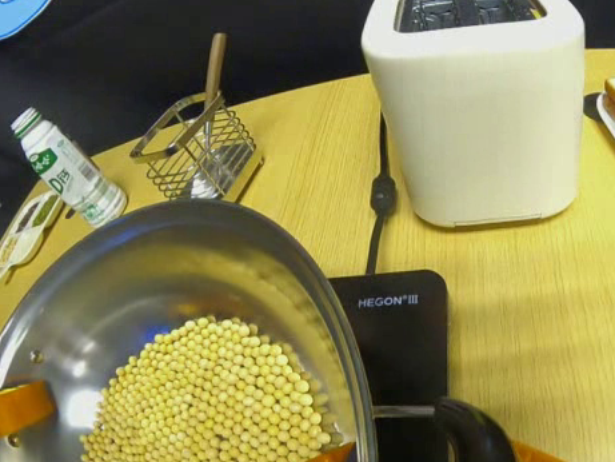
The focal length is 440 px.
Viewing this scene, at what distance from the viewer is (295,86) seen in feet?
2.263

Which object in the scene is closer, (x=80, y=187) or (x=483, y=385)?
(x=483, y=385)

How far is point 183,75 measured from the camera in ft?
2.309

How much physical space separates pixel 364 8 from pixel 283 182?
355mm

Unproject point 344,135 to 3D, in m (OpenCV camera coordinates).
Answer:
(0.036, -0.115, 0.449)

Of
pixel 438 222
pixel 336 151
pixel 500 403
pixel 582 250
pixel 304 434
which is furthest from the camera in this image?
pixel 336 151

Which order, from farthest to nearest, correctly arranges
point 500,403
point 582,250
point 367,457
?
1. point 582,250
2. point 500,403
3. point 367,457

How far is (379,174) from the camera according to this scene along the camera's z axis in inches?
14.49

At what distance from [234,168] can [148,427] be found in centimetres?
29.9

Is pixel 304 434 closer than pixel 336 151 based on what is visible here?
Yes

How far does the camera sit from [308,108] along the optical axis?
0.523 metres

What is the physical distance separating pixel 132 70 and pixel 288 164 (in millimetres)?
481

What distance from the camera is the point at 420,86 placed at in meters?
0.201

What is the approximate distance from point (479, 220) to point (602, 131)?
0.523ft

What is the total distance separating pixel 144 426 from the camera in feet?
0.718

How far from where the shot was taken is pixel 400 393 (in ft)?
0.630

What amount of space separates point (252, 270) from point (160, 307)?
0.280 feet

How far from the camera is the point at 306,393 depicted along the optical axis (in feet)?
0.620

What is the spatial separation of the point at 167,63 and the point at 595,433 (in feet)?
2.645

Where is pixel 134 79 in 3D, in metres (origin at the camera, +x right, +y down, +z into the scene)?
(-0.344, -0.317, 0.719)

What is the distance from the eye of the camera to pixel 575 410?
175 millimetres

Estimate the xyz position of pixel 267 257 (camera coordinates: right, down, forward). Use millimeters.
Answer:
(-18, 13, 194)

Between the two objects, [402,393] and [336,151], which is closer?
[402,393]
